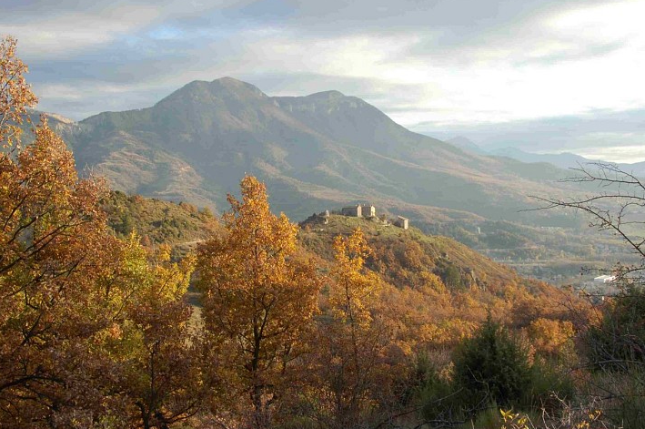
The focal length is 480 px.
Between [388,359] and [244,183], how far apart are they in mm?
8814

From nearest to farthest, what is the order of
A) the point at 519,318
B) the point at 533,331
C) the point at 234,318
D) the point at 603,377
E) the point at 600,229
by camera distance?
the point at 600,229 < the point at 603,377 < the point at 234,318 < the point at 533,331 < the point at 519,318

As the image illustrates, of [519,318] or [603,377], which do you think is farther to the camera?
[519,318]

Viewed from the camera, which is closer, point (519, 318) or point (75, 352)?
point (75, 352)

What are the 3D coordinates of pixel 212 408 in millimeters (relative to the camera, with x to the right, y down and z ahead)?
(-2710, 4772, 11784)

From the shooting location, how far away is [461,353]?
1255cm

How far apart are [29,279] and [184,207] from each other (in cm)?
6913

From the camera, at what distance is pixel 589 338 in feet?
25.5

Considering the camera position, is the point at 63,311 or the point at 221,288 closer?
the point at 63,311

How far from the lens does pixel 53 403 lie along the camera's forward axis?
10561mm

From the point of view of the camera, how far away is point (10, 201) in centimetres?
1052

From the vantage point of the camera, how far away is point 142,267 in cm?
1630

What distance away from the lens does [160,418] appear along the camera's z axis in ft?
41.8

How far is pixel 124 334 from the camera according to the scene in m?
14.2

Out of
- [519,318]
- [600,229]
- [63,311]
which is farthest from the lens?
[519,318]

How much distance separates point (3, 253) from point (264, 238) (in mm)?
7022

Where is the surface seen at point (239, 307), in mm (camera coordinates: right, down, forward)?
(-2584, 2899, 14942)

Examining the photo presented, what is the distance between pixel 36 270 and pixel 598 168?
38.5ft

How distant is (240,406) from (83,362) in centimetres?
381

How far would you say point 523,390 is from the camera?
37.0 ft

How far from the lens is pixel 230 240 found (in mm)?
15446

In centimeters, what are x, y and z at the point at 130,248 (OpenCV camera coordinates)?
(-648, 114, 1618)

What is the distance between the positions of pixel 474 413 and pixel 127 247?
37.7 feet
